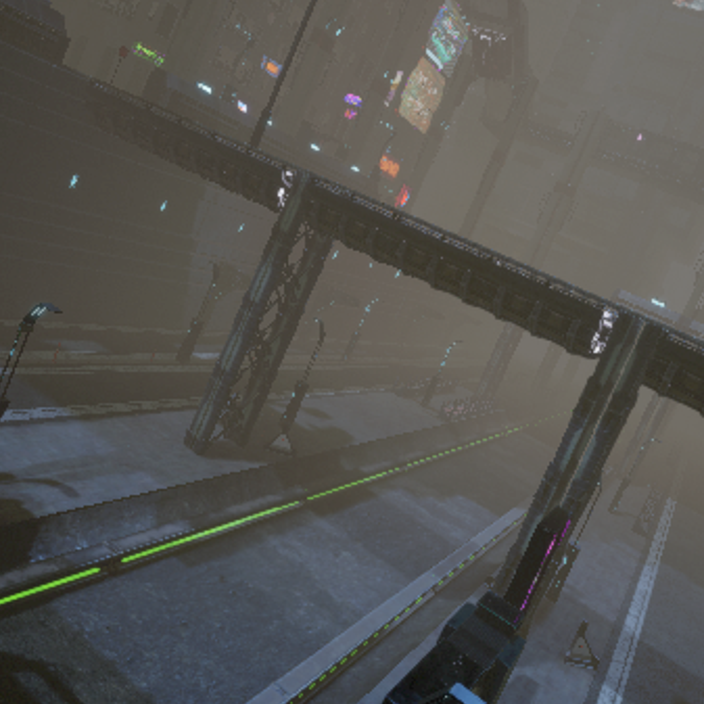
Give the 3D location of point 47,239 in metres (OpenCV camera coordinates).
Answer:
(-14.29, -5.56, 33.65)

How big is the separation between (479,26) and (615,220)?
29.0 metres

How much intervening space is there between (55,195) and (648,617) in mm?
33655

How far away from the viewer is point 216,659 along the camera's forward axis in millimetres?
19708

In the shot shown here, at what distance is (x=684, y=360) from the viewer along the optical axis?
736 inches

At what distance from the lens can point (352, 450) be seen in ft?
119

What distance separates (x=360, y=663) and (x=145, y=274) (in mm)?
25608

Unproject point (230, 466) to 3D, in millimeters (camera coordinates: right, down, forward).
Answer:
(-4686, 4474, 28422)

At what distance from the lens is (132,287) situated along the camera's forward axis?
129ft

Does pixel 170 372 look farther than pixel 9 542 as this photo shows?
Yes

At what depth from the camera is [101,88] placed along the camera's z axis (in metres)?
31.8

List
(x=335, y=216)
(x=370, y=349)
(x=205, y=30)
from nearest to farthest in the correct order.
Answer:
(x=335, y=216) < (x=205, y=30) < (x=370, y=349)

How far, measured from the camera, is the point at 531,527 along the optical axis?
2145 centimetres

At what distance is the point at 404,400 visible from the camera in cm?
4959

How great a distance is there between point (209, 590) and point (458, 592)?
33.8ft

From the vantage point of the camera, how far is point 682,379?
18828mm

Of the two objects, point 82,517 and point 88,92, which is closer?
point 82,517

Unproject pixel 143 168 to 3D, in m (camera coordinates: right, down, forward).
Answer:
(-10.70, -9.74, 35.78)

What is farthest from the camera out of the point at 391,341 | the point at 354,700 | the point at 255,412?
the point at 391,341

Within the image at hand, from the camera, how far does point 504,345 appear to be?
5751cm

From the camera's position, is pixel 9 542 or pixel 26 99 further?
pixel 26 99

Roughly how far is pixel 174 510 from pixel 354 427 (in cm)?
1548

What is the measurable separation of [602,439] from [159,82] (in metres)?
29.2
